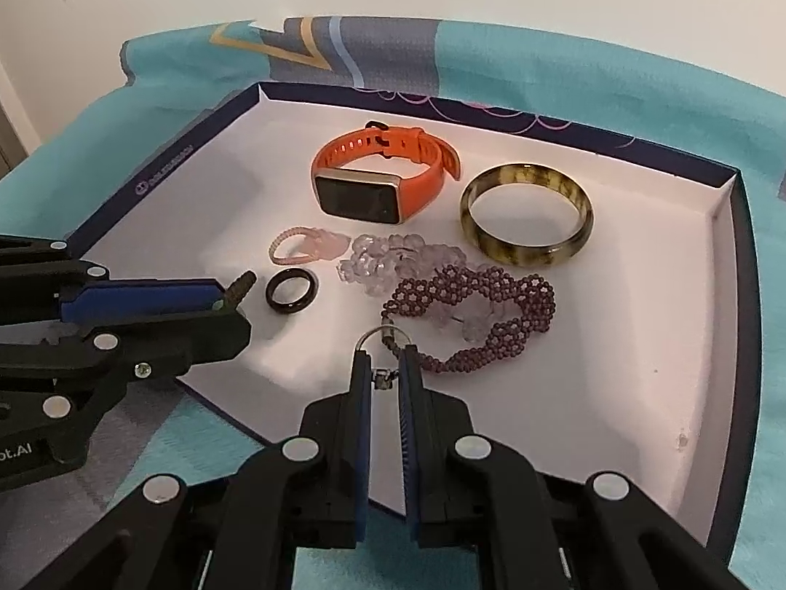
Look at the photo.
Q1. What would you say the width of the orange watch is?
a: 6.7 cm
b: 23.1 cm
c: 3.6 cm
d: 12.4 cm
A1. a

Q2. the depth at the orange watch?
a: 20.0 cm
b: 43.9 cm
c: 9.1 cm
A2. a

